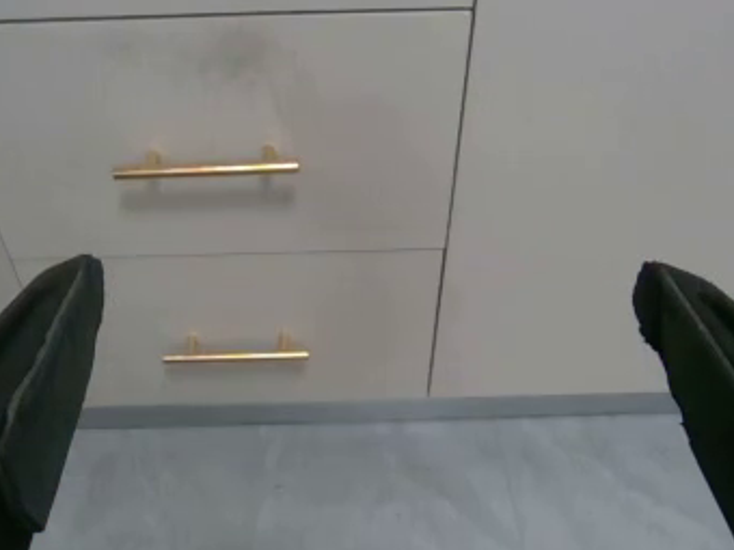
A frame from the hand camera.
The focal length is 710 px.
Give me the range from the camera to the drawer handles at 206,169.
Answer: approx. 57.5 cm
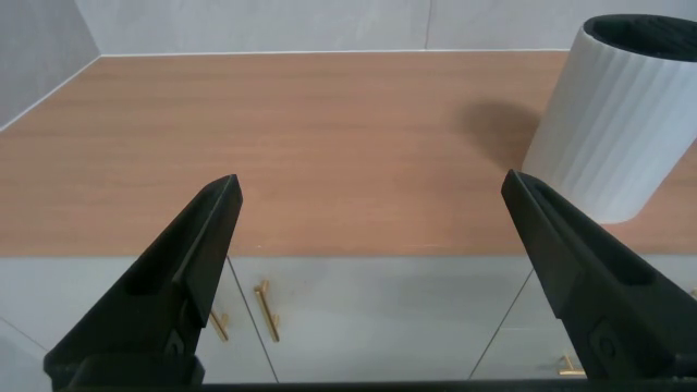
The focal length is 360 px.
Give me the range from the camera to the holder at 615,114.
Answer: approx. 32.8 cm
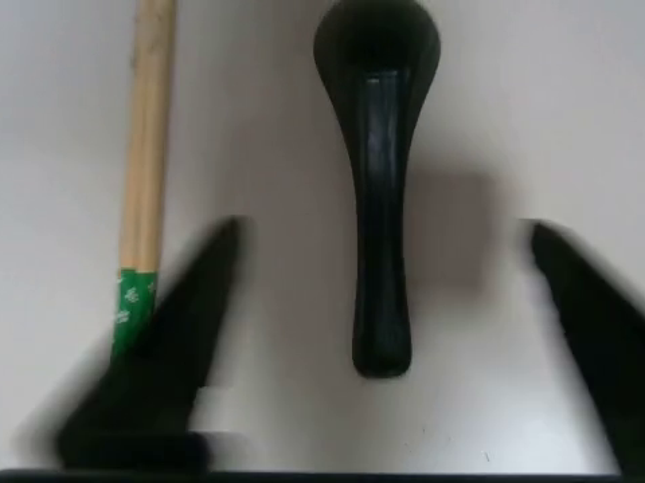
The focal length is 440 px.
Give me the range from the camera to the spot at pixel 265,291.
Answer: approx. 18.1 cm
